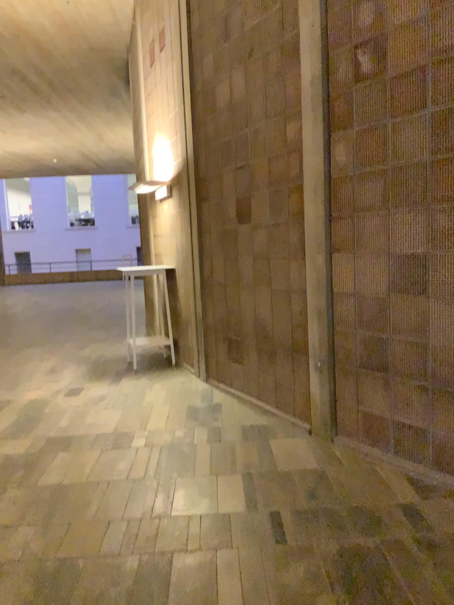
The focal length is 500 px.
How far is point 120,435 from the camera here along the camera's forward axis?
3.89 m

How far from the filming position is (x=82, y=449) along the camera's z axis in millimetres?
3635

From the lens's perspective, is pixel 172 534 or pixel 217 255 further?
pixel 217 255

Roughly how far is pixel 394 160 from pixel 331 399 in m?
1.63

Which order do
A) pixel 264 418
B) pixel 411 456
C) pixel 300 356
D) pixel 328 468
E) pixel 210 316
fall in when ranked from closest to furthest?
pixel 411 456, pixel 328 468, pixel 300 356, pixel 264 418, pixel 210 316

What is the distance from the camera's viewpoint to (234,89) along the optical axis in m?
4.22

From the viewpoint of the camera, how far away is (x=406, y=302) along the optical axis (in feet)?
9.59

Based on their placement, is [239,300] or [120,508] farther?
[239,300]

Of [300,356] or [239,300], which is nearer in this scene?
[300,356]

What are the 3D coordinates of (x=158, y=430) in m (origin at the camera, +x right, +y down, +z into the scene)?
(-0.53, 1.06, 3.97)

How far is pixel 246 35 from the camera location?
4004 millimetres

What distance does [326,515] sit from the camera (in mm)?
2631

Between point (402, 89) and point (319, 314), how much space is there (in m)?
1.48

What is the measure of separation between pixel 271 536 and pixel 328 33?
2956 millimetres

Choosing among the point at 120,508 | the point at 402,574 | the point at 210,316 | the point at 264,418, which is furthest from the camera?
the point at 210,316

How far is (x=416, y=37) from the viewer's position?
271cm

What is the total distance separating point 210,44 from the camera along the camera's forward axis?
15.0 ft

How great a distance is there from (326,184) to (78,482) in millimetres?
2478

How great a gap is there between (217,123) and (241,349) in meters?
2.03

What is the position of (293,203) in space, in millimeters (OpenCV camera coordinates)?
(485, -669, 3637)

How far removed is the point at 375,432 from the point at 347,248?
3.89 ft

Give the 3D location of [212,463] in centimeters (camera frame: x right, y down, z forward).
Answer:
(-9, 110, 332)

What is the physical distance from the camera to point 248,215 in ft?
13.7
